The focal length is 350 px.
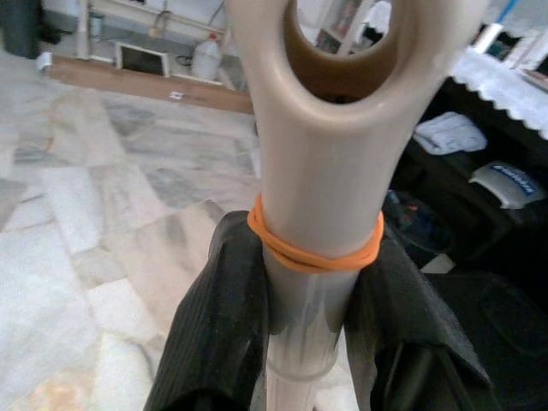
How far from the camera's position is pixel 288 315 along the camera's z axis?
0.078 m

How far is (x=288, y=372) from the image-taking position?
99 millimetres

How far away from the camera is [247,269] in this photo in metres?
0.069

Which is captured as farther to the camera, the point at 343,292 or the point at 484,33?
the point at 484,33

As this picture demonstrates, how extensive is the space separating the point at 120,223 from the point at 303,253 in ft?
3.567

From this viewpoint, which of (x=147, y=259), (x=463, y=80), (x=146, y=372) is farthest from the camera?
(x=463, y=80)

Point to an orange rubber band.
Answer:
(318, 263)

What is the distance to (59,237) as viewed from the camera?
3.058ft

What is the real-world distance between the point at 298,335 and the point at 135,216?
1092mm

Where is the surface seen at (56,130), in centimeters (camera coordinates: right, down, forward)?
(-78.8, -26.7, 123.3)

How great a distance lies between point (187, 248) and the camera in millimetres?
1064

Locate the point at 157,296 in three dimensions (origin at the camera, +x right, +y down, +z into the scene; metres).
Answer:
(-0.314, 0.240, 0.912)

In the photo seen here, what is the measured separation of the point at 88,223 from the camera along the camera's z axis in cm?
100.0

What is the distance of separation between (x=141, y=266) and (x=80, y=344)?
24.4 centimetres

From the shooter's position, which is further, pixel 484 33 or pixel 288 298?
pixel 484 33

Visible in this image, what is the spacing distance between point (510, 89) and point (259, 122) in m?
1.338

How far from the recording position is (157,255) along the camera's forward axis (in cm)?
100.4

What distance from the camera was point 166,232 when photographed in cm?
108.0
